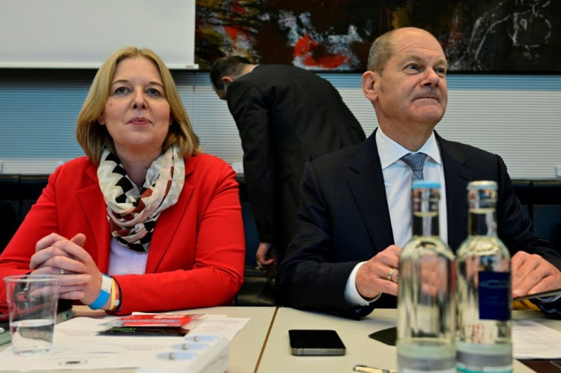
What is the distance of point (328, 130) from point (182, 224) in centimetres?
100

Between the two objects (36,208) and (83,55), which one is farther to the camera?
(83,55)

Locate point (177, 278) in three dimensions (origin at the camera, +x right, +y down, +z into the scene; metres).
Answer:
(-0.25, 0.22, 1.41)

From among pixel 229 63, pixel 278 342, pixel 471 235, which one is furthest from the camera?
pixel 229 63

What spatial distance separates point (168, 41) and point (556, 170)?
2.41m

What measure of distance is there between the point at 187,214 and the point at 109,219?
8.6 inches

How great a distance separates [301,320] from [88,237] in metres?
0.76

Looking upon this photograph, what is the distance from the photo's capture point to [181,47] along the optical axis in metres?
3.44

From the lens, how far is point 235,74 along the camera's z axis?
10.1 feet

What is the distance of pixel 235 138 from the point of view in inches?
141

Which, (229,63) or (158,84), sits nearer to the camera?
(158,84)

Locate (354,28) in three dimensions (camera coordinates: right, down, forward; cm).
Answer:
(43, -92, 344)

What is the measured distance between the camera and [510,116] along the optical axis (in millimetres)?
3525

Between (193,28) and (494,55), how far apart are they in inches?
68.8

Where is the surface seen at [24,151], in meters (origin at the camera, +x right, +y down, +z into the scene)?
(-1.57, -0.21, 3.61)

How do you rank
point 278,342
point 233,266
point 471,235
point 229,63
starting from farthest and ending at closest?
point 229,63
point 233,266
point 278,342
point 471,235

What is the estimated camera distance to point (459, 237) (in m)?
1.57

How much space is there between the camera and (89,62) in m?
3.46

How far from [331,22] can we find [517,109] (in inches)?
48.3

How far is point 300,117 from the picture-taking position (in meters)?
2.50

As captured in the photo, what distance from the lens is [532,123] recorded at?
352 cm

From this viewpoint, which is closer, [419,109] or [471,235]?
[471,235]

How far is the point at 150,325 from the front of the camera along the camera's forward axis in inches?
42.4
